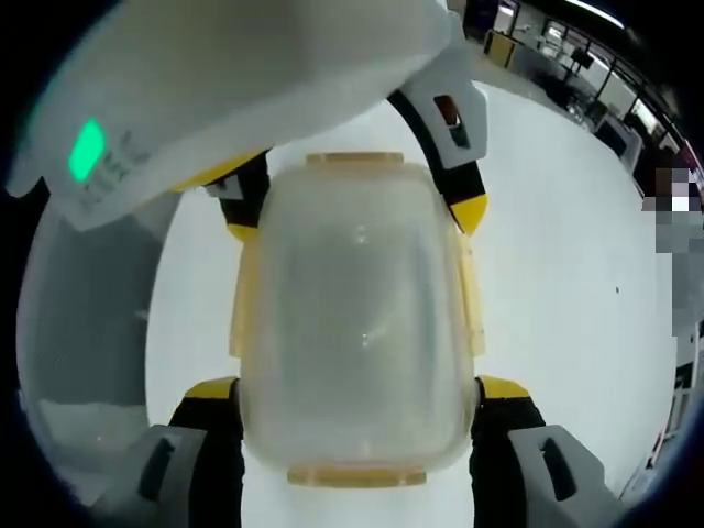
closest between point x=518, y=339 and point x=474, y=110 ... Point x=474, y=110.
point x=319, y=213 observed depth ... 5.2 inches.
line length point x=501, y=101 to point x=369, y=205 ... 18.3 inches.
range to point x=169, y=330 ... 6.4 inches.
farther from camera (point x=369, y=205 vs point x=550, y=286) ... Point x=550, y=286.
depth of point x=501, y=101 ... 12.4 inches.
